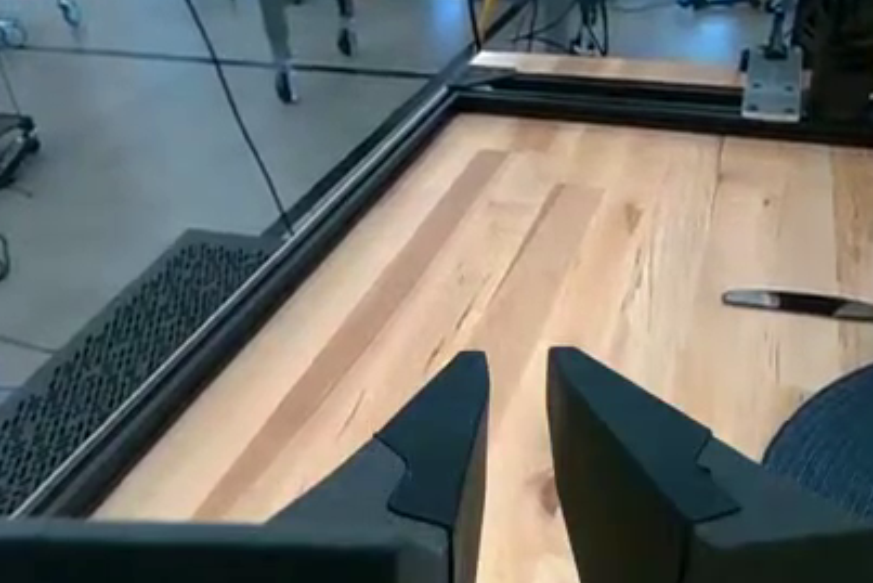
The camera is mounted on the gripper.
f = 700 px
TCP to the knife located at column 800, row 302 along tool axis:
0.328 m.
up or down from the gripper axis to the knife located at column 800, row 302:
Down.
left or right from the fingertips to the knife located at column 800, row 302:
Right.
